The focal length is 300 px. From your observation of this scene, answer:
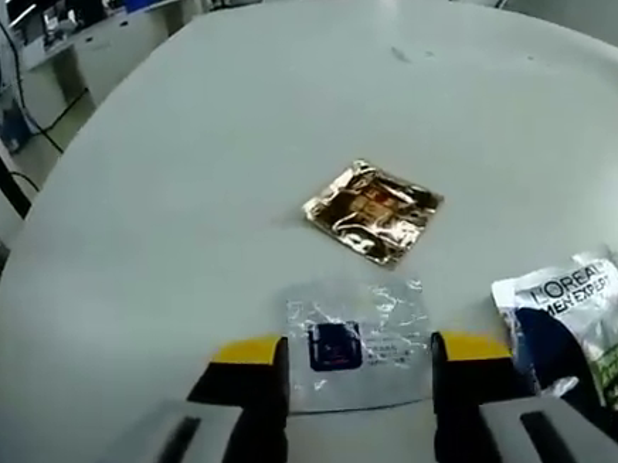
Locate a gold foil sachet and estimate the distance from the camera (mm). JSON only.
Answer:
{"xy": [373, 210], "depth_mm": 174}

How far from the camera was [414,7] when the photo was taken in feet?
1.773

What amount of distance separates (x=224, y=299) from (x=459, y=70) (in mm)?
352

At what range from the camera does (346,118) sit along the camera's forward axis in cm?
23.9

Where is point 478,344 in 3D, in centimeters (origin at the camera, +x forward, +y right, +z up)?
(8.5, 5.5, -4.1)

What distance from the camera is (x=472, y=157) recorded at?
195 mm

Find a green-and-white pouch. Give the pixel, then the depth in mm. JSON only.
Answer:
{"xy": [596, 350], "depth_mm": 91}

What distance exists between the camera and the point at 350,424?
10.7 cm

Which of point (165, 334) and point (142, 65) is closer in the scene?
point (165, 334)

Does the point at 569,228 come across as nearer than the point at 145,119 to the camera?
Yes

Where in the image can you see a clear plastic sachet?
[356,343]

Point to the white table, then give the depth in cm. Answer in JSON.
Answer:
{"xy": [186, 173], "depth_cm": 21.7}

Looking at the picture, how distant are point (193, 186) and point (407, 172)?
0.153m

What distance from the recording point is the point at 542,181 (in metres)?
0.171

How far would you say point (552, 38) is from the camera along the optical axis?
445mm

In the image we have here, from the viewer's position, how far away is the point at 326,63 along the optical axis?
12.66 inches

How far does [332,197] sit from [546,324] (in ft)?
0.473

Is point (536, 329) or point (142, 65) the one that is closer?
point (536, 329)

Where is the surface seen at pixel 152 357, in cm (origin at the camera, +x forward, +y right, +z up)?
(13.3, -8.5, -6.7)

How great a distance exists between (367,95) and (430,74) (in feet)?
0.320

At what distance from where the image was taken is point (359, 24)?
434 mm
